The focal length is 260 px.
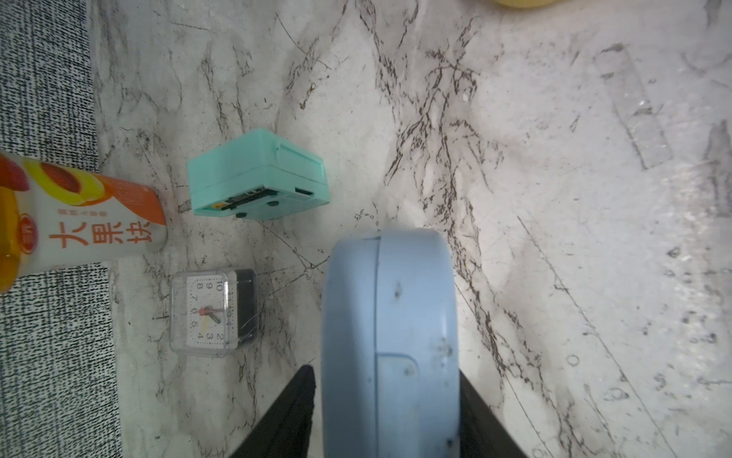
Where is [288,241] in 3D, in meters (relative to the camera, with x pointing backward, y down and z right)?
(-0.179, 0.005, -0.060)

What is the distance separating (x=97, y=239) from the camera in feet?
0.616

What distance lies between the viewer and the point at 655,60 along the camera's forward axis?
0.381 ft

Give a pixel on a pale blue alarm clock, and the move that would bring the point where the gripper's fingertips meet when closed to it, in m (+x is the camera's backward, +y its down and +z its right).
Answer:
(390, 336), offset (0.030, -0.026, 0.004)

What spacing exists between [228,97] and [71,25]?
212mm

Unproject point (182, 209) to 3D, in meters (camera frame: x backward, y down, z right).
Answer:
(-0.212, -0.019, -0.159)

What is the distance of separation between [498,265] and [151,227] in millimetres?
264

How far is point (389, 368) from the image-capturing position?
64mm

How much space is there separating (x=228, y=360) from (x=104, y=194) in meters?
0.150

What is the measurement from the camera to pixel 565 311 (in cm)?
13.0

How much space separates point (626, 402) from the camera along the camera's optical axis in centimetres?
12.3

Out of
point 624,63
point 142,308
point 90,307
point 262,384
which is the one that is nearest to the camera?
point 624,63

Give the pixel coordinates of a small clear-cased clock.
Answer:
(214, 313)

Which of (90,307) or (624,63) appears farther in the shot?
(90,307)

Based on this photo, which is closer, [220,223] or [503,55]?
[503,55]

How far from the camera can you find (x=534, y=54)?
5.15 inches

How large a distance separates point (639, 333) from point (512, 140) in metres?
0.105

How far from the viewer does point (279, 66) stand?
0.178 meters

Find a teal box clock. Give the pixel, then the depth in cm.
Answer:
(257, 178), 12.1 cm

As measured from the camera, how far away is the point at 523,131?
0.438ft
